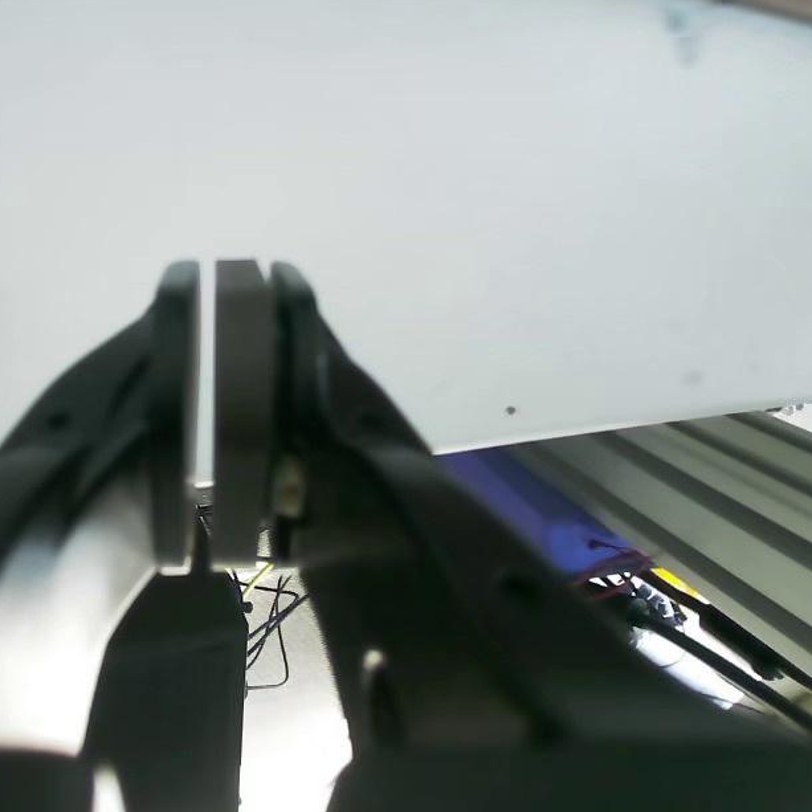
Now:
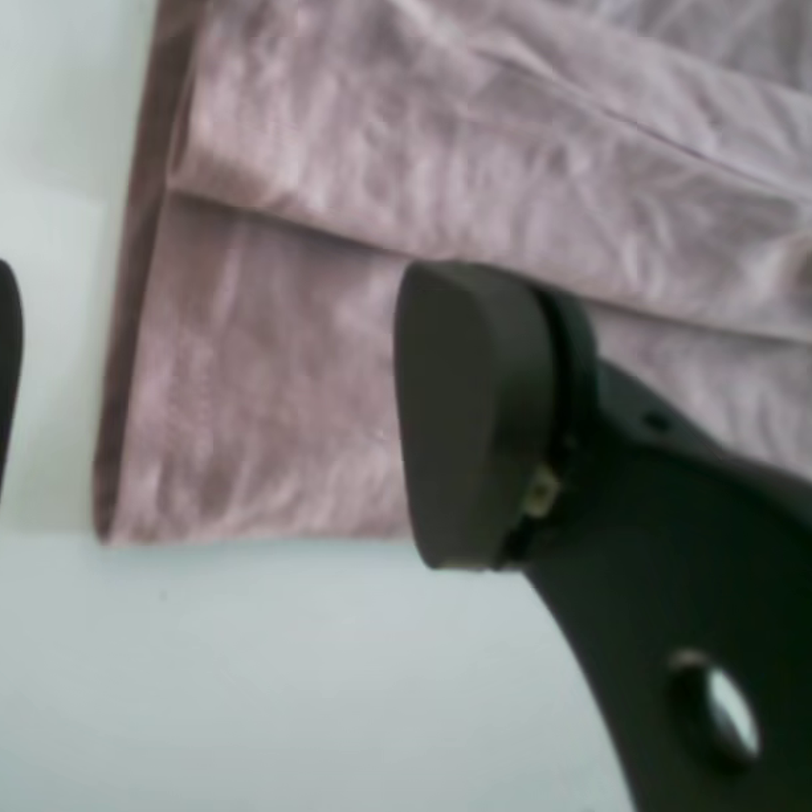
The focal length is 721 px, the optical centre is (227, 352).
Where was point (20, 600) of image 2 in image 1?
out of view
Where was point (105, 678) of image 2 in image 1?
[140, 104]
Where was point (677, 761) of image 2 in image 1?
on the gripper
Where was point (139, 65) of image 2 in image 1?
out of view
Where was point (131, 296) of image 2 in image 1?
out of view
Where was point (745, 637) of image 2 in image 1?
on the gripper
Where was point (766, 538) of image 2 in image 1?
on the gripper
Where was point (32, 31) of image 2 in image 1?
out of view
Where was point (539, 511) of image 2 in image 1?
on the gripper
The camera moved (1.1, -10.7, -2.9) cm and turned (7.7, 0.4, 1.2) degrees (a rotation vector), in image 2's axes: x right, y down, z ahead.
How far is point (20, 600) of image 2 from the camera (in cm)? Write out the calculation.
In image 1: out of view, so can't triangulate
Depth by eye ≈ 16.6 cm
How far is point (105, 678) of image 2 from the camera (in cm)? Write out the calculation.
In image 1: (140, 104)
Lens distortion: small
Corrected for the turn = (140, 104) rotated by (-7.7, -0.4, -1.2) degrees = (134, 210)
Parallax in y = 210 - 678 = -468 px
Pixels from centre = 210 - 352 = -142 px
Depth = (focal length × move down - pixels from centre × move ahead) / parallax = (721 × (-10.7) - (-142) × (-2.9)) / (-468) = (-7714.7 - 411.8) / (-468) = -8126.5 / (-468) = 17.4 cm
